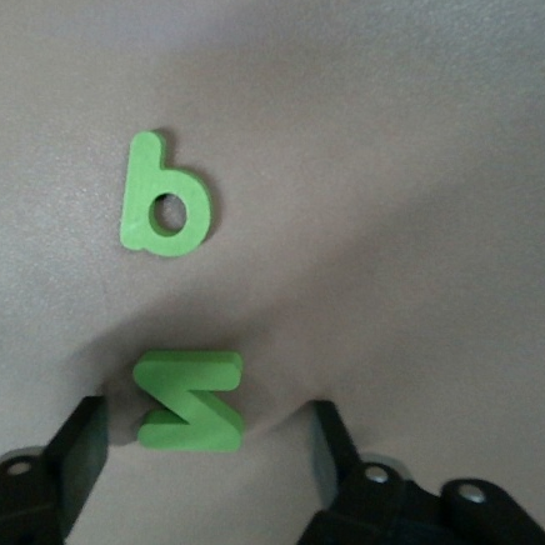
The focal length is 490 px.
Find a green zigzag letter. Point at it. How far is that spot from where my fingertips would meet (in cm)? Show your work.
Where the fingertips would meet: pixel (207, 433), depth ~ 16.4 cm
Green zigzag letter: pixel (196, 423), depth ~ 14.5 cm
Forward = object depth - fingertip depth = 14.5 - 16.4 = -1.9 cm
Right of the fingertips ~ -0.2 cm
Down from the fingertips ~ -1.1 cm
Straight-line distance = sqrt(forward**2 + right**2 + down**2) = sqrt((-1.9)**2 + (-0.2)**2 + (-1.1)**2) = 2.2 cm
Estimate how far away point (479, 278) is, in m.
0.14
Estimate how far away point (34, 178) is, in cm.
14.0
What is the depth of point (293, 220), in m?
0.14
